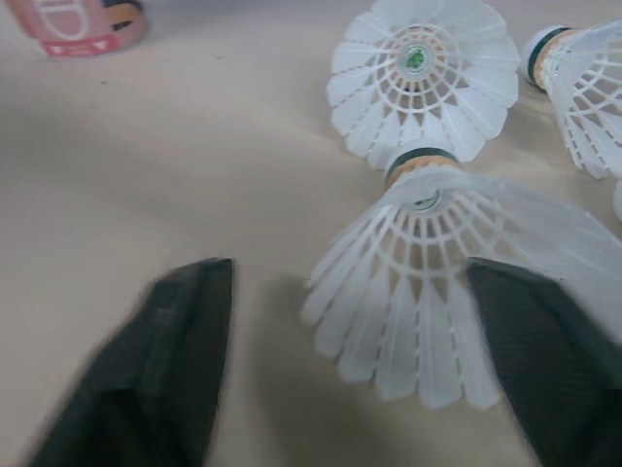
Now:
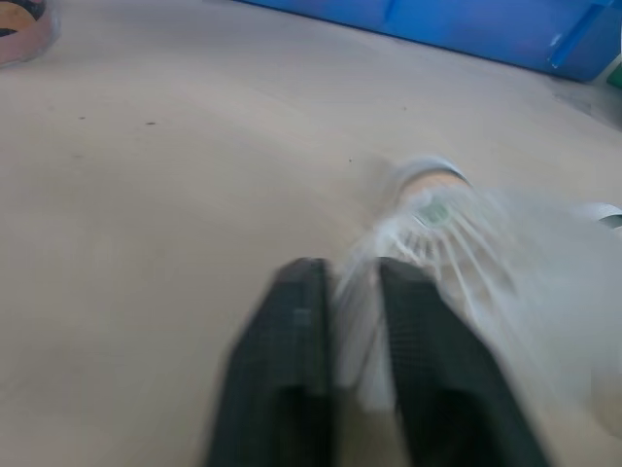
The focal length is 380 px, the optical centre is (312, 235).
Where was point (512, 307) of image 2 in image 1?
[471, 101]
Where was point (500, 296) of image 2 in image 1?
[461, 96]
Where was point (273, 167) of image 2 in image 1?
[301, 68]
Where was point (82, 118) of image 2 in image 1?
[172, 64]
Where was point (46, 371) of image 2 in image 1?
[185, 168]
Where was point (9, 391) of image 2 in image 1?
[170, 177]
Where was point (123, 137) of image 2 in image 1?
[200, 69]
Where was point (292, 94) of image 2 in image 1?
[310, 24]
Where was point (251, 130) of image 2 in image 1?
[283, 50]
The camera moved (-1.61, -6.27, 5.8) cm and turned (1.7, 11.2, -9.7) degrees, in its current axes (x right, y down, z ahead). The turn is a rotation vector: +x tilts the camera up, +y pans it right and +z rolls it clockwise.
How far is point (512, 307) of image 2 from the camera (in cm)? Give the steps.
In image 1: (471, 101)
Lens distortion: small
With the camera's turn undone = (471, 101) rotated by (-1.7, -11.2, 9.7) degrees = (406, 142)
Shift in y = 142 - 307 = -165 px
Pixels from centre = 142 - 235 = -93 px
Depth = (focal length × move down - pixels from centre × move ahead) / shift = (380 × (-6.27) - (-93) × 5.8) / (-165) = (-2382.6 - (-539.4)) / (-165) = -1843.2 / (-165) = 11.2 cm
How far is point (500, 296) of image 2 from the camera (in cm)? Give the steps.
In image 1: (461, 96)
Lens distortion: small
With the camera's turn undone = (461, 96) rotated by (-1.7, -11.2, 9.7) degrees = (398, 135)
Shift in y = 135 - 296 = -161 px
Pixels from centre = 135 - 235 = -100 px
Depth = (focal length × move down - pixels from centre × move ahead) / shift = (380 × (-6.27) - (-100) × 5.8) / (-161) = (-2382.6 - (-580)) / (-161) = -1802.6 / (-161) = 11.2 cm
